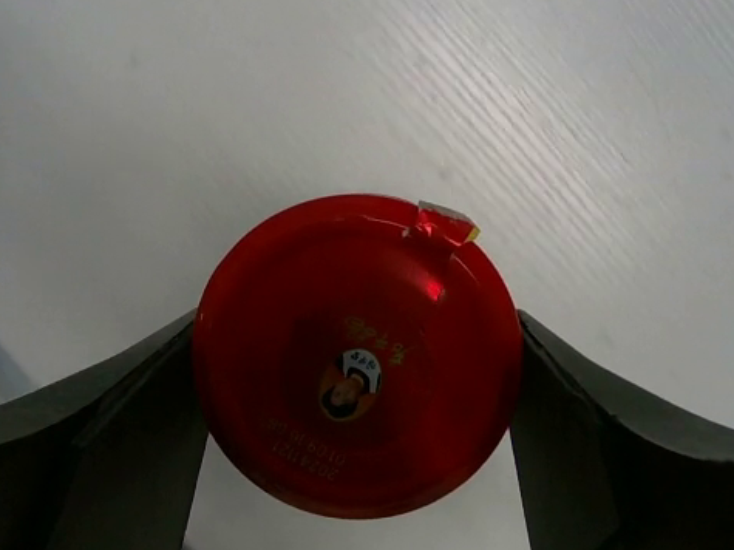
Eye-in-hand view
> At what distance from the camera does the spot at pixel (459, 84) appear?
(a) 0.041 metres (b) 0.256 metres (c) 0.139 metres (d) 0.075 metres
b
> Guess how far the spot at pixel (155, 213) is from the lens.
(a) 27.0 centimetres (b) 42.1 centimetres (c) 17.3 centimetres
a
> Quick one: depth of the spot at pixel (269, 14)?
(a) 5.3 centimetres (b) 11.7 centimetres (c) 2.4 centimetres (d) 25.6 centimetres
d
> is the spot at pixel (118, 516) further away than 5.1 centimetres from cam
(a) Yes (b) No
a
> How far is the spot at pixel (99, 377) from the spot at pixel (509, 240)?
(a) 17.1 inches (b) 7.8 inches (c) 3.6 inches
b
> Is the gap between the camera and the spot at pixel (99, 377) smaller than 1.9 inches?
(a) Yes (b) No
b
